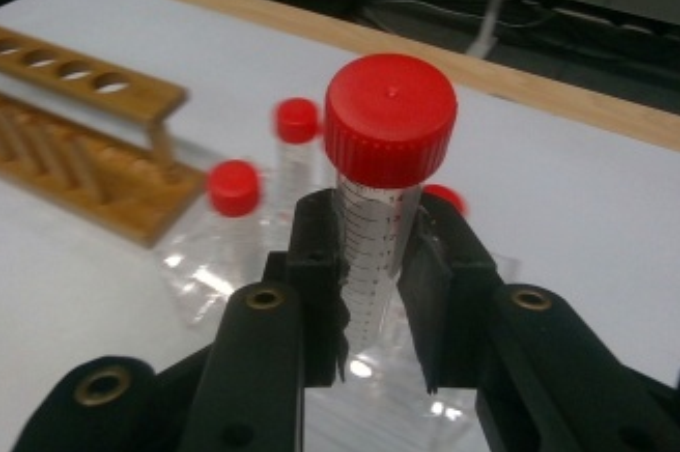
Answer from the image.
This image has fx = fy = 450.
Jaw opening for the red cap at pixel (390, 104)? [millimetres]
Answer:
Looks like 17mm.
